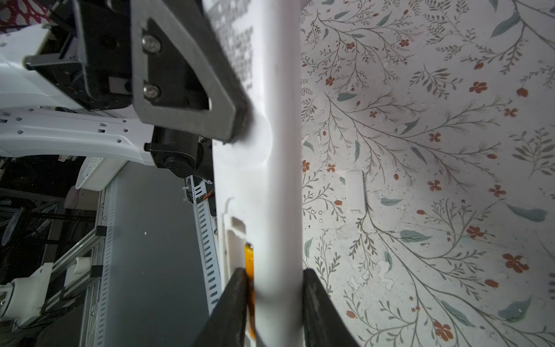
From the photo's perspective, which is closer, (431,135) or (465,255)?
(465,255)

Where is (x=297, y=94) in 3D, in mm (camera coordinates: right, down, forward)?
(8, -25, 70)

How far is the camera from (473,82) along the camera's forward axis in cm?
25.8

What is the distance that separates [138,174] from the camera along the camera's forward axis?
616 mm

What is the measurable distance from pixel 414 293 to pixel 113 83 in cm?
33.0

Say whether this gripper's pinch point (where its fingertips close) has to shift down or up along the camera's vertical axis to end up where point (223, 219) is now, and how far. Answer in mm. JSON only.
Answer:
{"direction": "up", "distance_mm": 27}

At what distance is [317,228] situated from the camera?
0.974 feet

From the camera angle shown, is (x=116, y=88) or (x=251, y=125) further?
(x=116, y=88)

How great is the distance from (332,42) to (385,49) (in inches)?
4.23

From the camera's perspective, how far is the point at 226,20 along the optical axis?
73 millimetres

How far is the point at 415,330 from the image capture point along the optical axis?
0.213 meters

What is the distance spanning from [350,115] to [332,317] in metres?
0.313

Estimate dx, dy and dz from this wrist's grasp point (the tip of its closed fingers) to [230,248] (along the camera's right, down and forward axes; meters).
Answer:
(-0.021, -0.014, 0.000)

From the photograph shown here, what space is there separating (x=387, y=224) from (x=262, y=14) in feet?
0.891

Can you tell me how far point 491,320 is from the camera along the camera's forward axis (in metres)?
0.189

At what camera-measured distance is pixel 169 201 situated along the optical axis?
19.52 inches

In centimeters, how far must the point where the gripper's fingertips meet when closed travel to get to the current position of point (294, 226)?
3.5

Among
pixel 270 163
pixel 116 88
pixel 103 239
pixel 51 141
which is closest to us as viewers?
pixel 270 163

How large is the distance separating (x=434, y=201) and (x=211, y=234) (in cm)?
37.1

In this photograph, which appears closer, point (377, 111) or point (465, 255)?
point (465, 255)

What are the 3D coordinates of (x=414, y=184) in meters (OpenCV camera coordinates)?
(0.183, 0.019, 0.255)

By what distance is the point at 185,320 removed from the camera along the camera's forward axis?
14.21 inches

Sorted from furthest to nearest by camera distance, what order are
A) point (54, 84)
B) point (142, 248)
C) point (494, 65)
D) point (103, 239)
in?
point (103, 239) → point (142, 248) → point (494, 65) → point (54, 84)

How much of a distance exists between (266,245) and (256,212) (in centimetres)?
1.2

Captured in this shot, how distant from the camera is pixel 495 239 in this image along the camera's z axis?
205 mm

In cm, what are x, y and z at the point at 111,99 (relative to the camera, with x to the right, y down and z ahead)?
(-10.2, -4.0, 12.0)

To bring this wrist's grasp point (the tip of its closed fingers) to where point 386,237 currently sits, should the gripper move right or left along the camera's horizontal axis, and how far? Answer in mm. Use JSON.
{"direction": "right", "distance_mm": 145}
